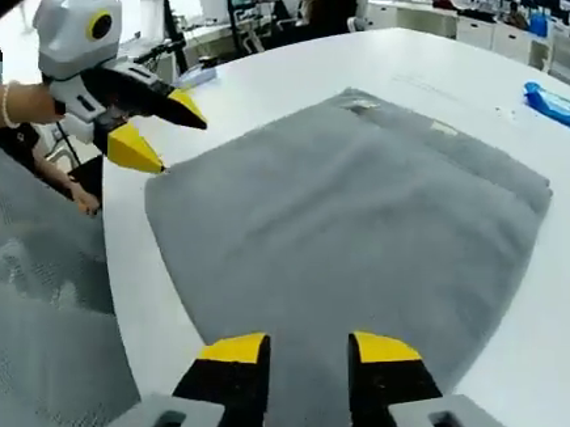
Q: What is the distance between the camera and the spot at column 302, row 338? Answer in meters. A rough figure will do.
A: 0.17m
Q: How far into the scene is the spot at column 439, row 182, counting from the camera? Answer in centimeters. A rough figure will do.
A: 24cm
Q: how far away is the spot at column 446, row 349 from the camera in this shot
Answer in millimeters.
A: 139mm
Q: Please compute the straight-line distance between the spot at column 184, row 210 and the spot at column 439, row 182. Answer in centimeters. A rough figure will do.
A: 26cm
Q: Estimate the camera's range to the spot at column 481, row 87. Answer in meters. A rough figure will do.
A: 0.41m
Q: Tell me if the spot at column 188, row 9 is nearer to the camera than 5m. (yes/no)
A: yes
